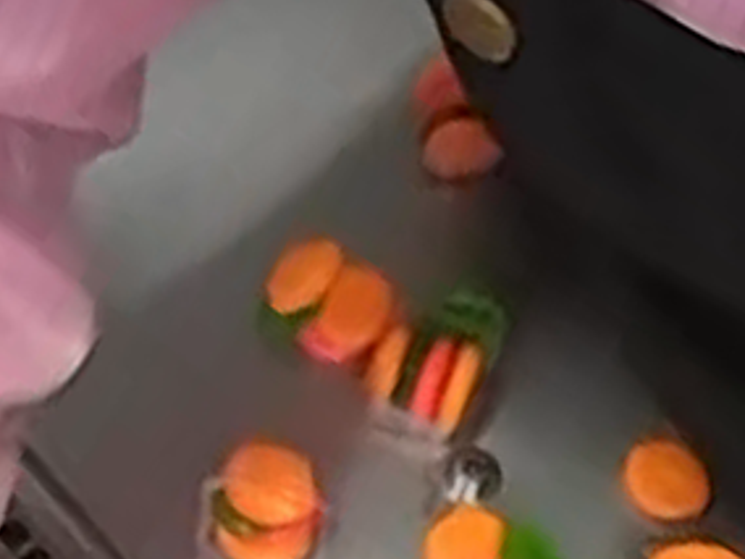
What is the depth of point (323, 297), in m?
0.599
